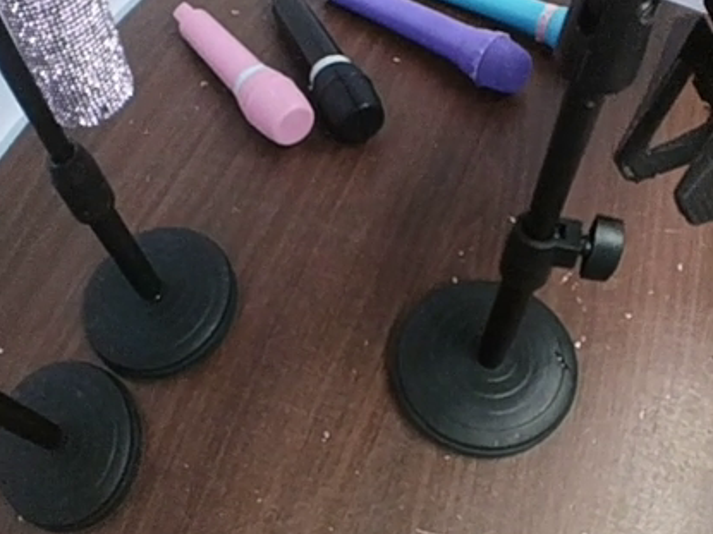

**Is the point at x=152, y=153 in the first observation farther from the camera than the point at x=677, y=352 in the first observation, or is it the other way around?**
the point at x=152, y=153 in the first observation

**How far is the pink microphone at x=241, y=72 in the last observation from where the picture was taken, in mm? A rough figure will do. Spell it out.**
four hundred forty-eight millimetres

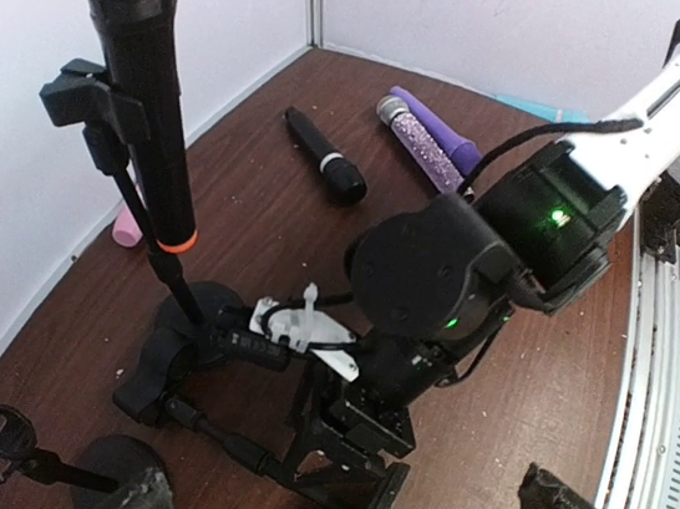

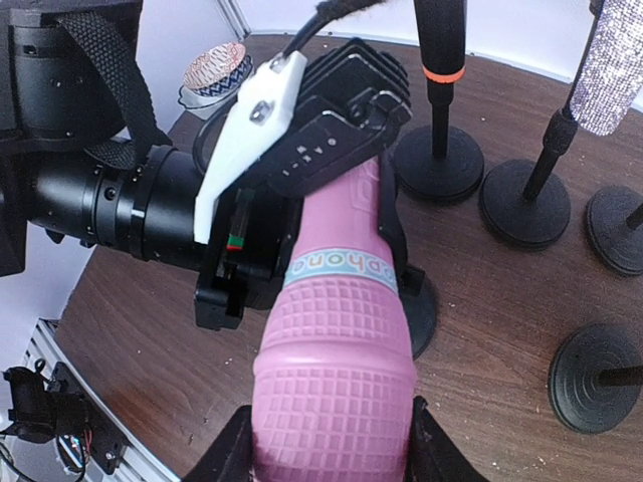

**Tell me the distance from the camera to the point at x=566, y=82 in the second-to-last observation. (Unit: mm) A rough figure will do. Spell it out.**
seven hundred three millimetres

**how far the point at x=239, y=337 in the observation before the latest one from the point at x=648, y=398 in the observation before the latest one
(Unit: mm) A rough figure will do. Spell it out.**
four hundred seventy-six millimetres

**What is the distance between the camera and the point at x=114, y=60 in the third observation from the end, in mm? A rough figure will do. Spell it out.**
two hundred four millimetres

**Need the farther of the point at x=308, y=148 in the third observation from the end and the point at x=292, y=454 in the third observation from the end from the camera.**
the point at x=308, y=148 in the third observation from the end

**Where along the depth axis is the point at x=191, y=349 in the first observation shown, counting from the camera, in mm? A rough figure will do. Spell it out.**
three hundred forty-five millimetres

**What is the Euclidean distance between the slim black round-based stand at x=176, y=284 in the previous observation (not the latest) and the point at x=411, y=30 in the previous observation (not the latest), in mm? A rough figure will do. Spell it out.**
seven hundred nineteen millimetres

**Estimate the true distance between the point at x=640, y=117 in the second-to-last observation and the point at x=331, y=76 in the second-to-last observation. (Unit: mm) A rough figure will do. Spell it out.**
six hundred forty-seven millimetres

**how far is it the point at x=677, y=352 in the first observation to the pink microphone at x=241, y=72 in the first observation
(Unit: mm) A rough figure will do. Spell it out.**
three hundred eighty-eight millimetres

